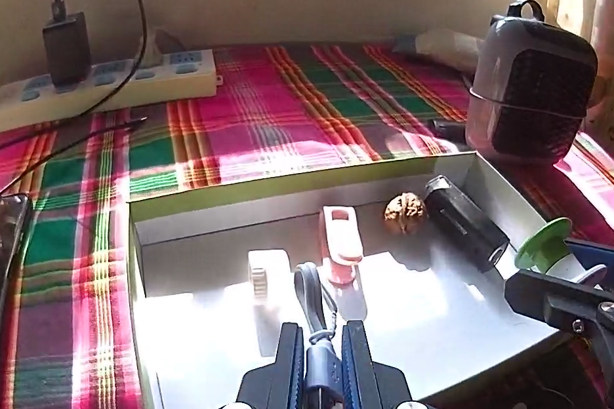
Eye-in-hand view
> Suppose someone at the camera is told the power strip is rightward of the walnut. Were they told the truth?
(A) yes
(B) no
(B)
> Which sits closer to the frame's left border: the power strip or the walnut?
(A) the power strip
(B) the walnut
(A)
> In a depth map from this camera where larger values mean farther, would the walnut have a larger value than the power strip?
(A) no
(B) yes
(A)
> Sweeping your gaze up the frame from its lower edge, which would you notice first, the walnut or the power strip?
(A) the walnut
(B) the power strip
(A)
